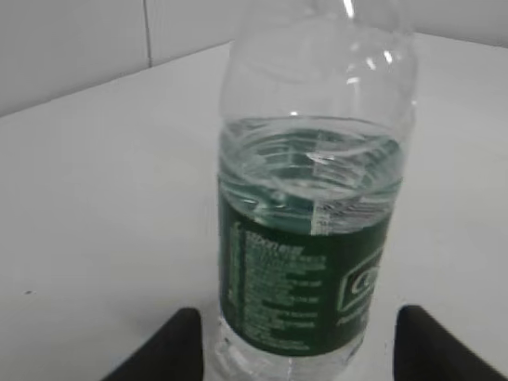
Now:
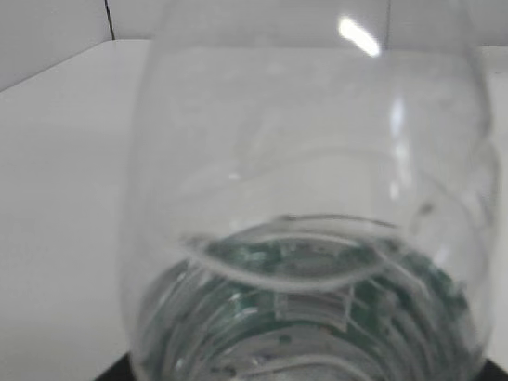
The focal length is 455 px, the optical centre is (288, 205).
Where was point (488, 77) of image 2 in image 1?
out of view
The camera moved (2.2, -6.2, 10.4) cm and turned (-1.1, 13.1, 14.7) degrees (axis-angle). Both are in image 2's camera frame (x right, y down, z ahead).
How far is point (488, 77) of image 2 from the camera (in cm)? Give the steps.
In image 1: out of view, so can't triangulate
Depth ≈ 47.2 cm
